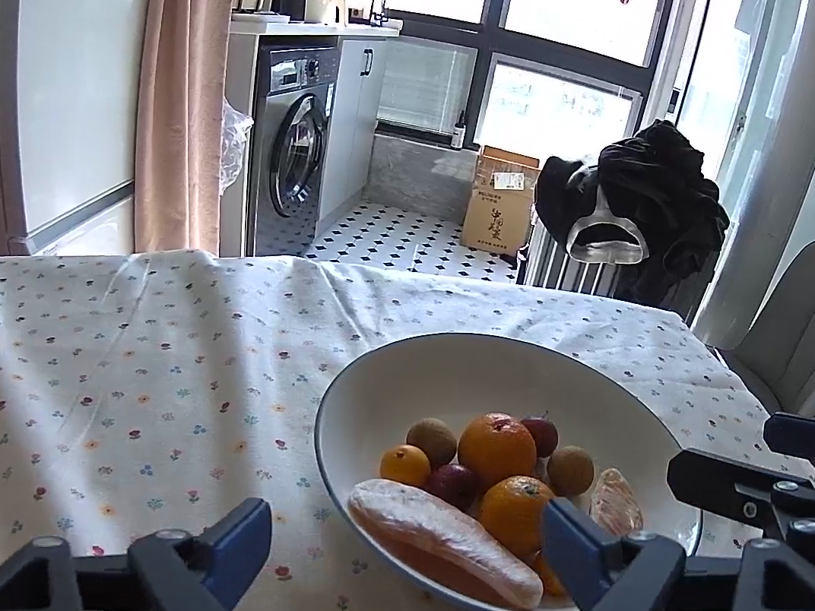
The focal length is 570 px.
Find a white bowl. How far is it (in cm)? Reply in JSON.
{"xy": [455, 378], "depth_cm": 34.4}
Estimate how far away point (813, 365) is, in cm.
94.1
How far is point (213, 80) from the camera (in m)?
1.065
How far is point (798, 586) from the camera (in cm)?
7.2
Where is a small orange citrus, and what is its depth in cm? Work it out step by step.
Pixel: (497, 447)
Edge pixels: (458, 460), (531, 436)
Size in pixels = √((531 − 458)² + (460 − 436)²) = 77 px
Real size ≈ 4.0 cm
Depth = focal length × real size ÷ size in pixels = 570 × 4.0 ÷ 77 = 29.6 cm
